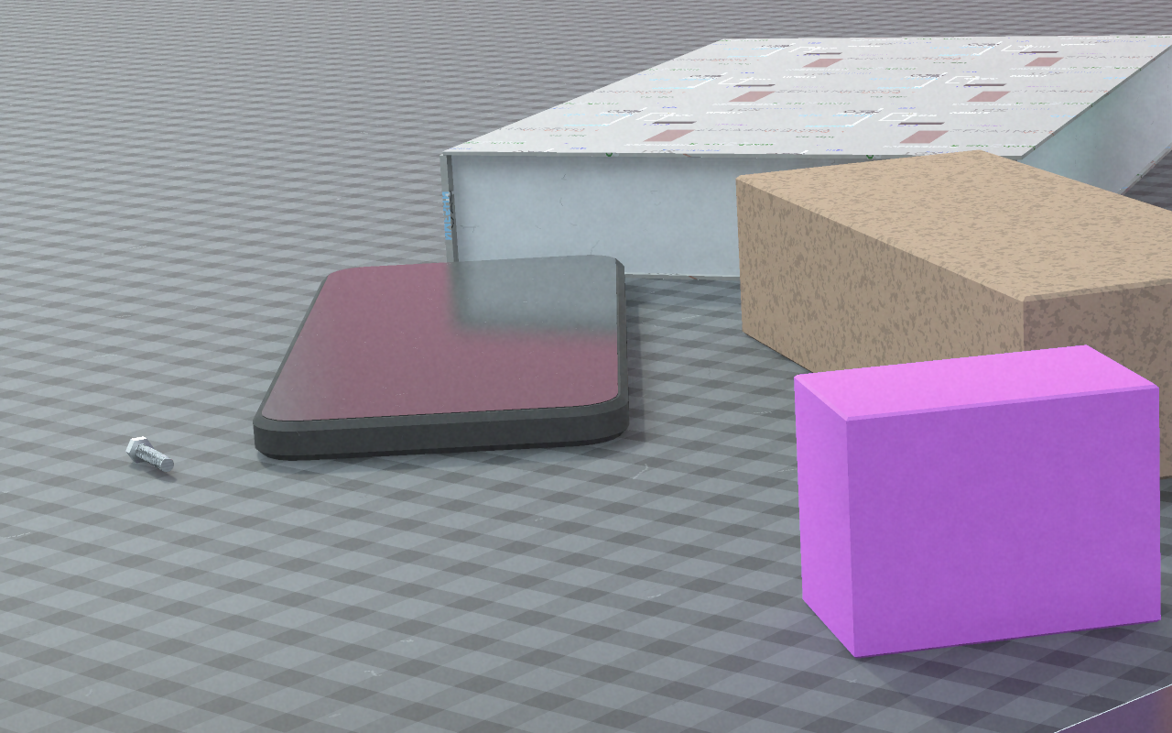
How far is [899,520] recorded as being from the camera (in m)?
0.41

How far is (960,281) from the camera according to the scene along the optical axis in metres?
0.51

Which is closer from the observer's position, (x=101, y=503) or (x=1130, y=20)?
(x=101, y=503)

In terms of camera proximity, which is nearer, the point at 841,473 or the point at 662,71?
the point at 841,473

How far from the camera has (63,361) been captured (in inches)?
25.53

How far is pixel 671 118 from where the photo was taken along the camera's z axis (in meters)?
0.75

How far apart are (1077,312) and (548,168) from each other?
9.62 inches

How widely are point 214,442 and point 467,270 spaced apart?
13.3 centimetres

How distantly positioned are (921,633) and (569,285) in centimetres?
25.5

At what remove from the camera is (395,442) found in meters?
0.55

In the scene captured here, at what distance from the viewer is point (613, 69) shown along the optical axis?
43.82 inches

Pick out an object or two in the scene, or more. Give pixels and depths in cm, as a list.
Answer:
- box [953, 267]: 51.5 cm
- book [787, 111]: 75.2 cm

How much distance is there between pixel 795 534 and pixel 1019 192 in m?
0.14

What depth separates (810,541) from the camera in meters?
0.44

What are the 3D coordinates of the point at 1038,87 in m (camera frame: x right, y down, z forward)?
(0.127, -0.078, 0.769)

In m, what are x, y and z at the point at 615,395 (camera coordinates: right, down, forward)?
(0.006, 0.006, 0.553)

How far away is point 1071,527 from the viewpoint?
420mm

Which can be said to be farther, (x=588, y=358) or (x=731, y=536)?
(x=588, y=358)
